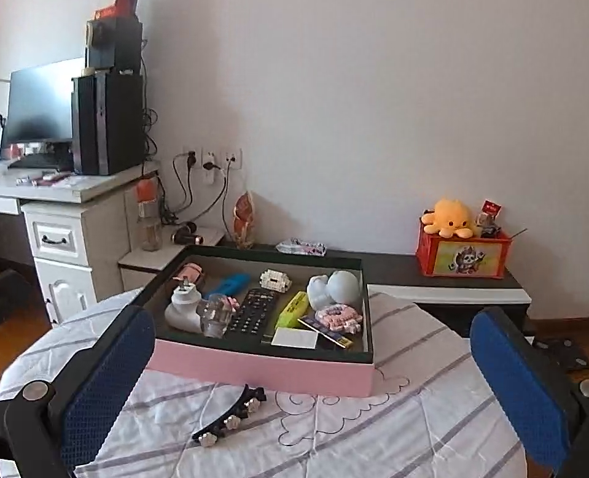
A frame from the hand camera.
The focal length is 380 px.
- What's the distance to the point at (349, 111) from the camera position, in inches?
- about 53.4 in
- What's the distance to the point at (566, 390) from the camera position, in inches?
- about 2.5 in
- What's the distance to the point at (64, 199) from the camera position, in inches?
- about 40.9 in
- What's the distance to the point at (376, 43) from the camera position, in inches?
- about 49.5 in
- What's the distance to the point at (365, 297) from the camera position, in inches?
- about 18.6 in
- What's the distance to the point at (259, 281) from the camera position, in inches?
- about 23.2 in
